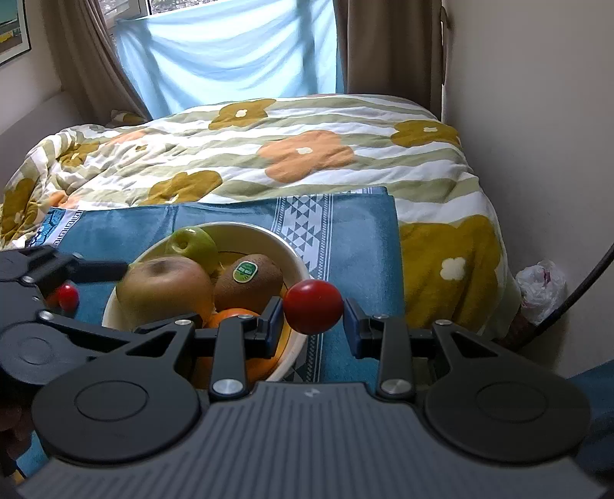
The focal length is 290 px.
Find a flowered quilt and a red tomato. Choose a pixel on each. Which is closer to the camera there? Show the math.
Flowered quilt: at (316, 144), depth ~ 85.5 cm
Red tomato: at (312, 304), depth ~ 13.5 cm
Compare the depths: 13.5 < 85.5
Answer: red tomato
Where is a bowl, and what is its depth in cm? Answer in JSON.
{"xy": [235, 240], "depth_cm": 29.3}
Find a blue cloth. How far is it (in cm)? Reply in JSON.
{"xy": [220, 51], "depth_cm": 127.8}
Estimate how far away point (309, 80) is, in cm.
140.6
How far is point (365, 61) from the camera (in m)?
1.158
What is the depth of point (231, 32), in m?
1.208
